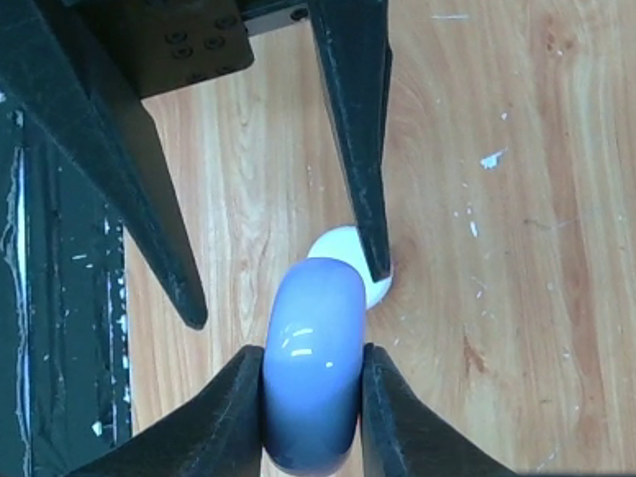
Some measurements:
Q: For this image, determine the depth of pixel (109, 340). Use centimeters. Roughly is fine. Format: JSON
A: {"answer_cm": 39}
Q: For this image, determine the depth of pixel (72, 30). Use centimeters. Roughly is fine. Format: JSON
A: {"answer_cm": 15}
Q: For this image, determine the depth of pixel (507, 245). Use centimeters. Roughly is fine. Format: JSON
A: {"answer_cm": 37}
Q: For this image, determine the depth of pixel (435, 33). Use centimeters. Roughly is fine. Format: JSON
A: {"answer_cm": 39}
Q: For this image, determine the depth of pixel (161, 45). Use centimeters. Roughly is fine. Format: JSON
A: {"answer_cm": 19}
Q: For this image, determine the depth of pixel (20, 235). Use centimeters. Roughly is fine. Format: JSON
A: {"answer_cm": 40}
